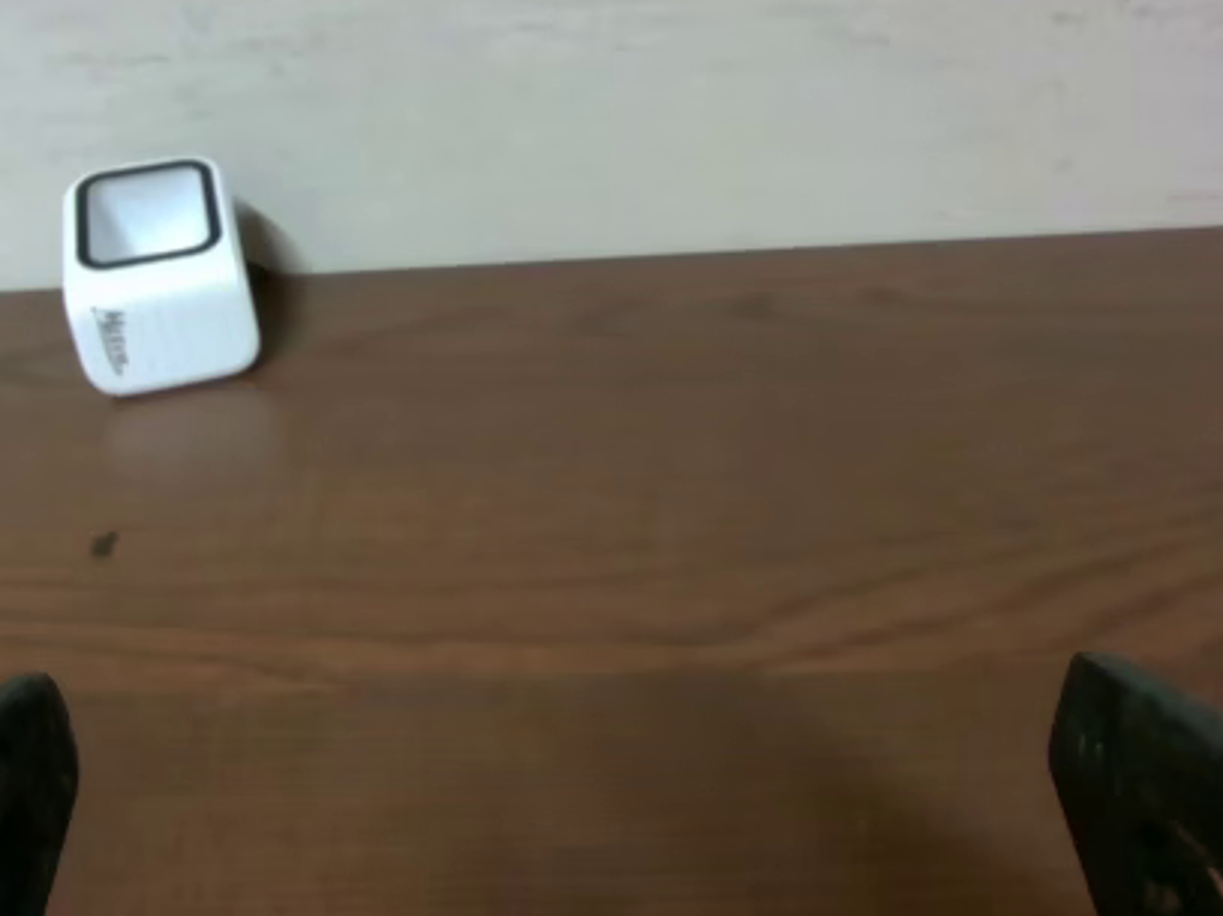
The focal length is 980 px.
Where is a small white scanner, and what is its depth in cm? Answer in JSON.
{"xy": [163, 319], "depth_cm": 47.6}
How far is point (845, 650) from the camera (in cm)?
32.6
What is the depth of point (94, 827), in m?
0.28
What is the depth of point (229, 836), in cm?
27.8
